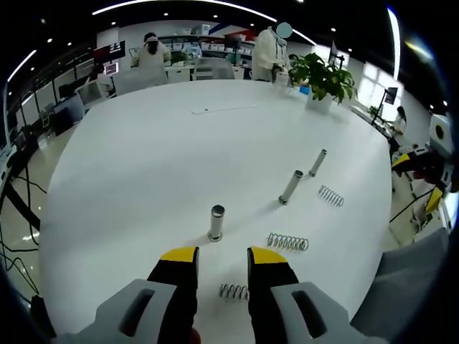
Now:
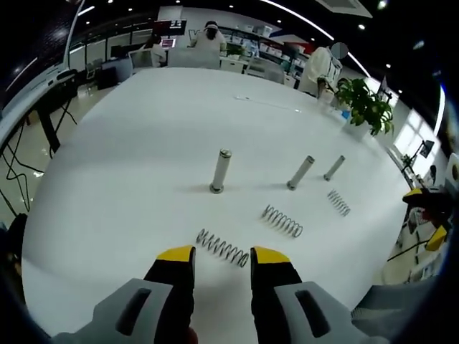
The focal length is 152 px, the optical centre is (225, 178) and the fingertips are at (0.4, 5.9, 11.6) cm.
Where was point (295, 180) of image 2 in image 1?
[287, 194]
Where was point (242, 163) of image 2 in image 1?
[228, 195]
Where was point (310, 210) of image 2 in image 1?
[308, 217]
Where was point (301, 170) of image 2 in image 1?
[291, 186]
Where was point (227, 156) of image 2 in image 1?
[220, 215]
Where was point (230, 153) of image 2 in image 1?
[222, 210]
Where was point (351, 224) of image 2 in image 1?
[347, 214]
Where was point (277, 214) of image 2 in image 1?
[281, 238]
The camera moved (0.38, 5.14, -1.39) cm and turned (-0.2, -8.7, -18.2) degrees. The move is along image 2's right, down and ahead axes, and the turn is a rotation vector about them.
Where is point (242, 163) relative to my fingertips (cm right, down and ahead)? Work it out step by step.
In image 1: (228, 195)
Lens distortion: small
Without the rotation = (228, 195) rotated by (0.2, 8.7, 18.2) degrees = (245, 198)
Parallax in y = 198 - 163 = 35 px
Pixels from centre = 198 - 178 = 20 px
Depth = (focal length × move down - pixels from centre × move ahead) / parallax = (152 × 5.14 - 20 × (-1.39)) / 35 = (781.28 - (-27.8)) / 35 = 809.08 / 35 = 23.1 cm
Right of the camera = (x - centre x) × depth / focal length = (242 - 225) × 23.1 / 152 = 2.6 cm
Down from the camera = (y - centre y) × depth / focal length = (163 - 178) × 23.1 / 152 = -2.3 cm
From the fingertips = (right, down, depth) - fingertips = (2.6, -2.3, 23.1) - (0.4, 5.9, 11.6) = (2.2, -8.2, 11.5) cm
Between the fingers? no
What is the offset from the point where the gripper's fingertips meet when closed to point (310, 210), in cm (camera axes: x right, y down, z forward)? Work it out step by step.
In image 1: (308, 217)
Lens distortion: too large to triangulate
Depth by eye ≈ 19.3 cm
Right of the camera ≈ 12.4 cm
Down from the camera ≈ 4.6 cm
From the fingertips = (right, down, depth) - fingertips = (12.4, 4.6, 19.3) - (0.4, 5.9, 11.6) = (12.0, -1.3, 7.7) cm
Between the fingers? no
